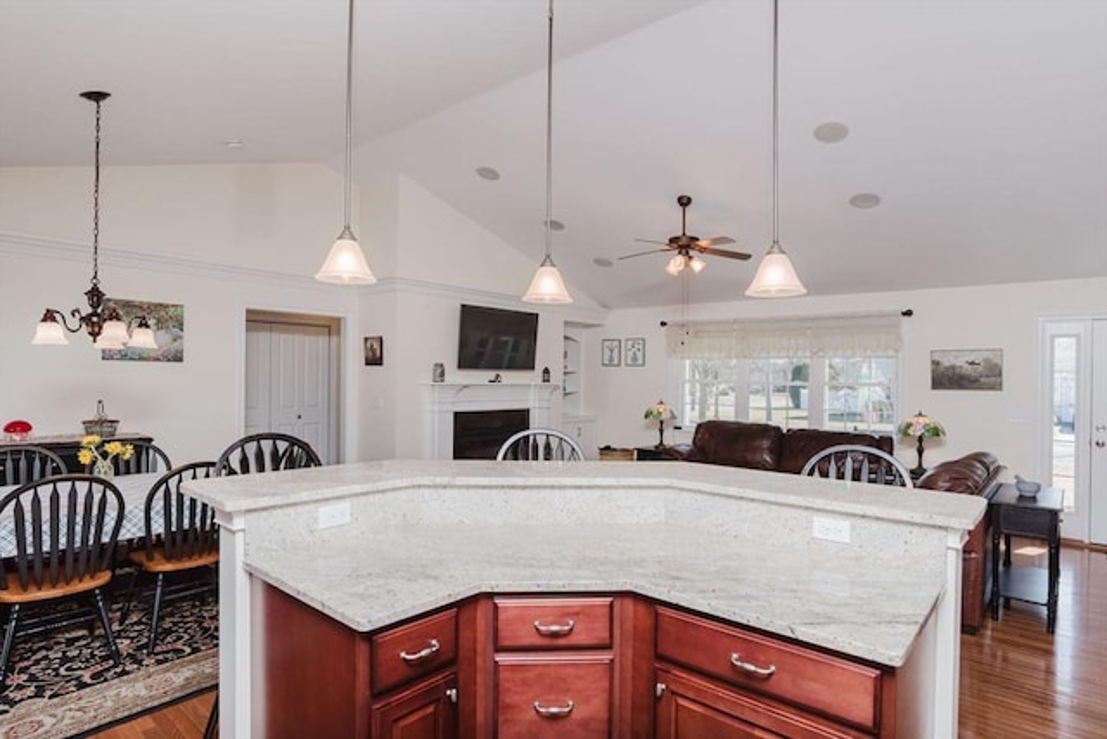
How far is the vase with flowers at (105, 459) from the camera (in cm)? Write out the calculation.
Edge pixels: (80, 441), (133, 456)
Actual span ≈ 30.9 cm
Span in pixels = √((133 - 80)² + (456 - 441)²) = 55 px
Focal length ≈ 640 px
Depth = focal length · actual span / span in pixels = 640 · 30.9 / 55 = 359.6 cm
